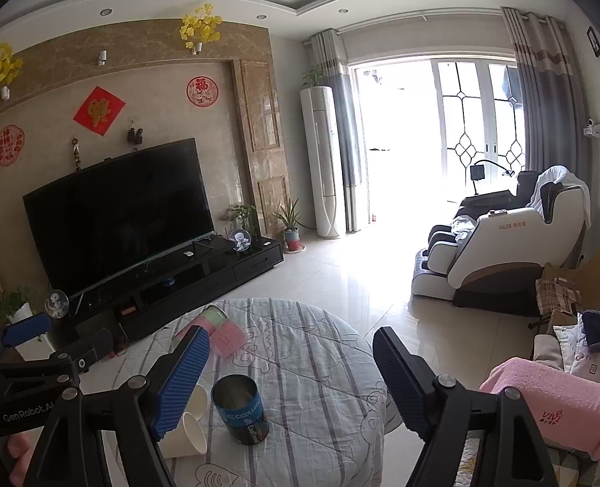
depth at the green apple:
not in frame
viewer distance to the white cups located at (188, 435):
0.9 ft
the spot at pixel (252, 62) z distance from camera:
6.9 ft
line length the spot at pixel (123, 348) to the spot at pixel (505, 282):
9.0 ft
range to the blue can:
0.9 ft
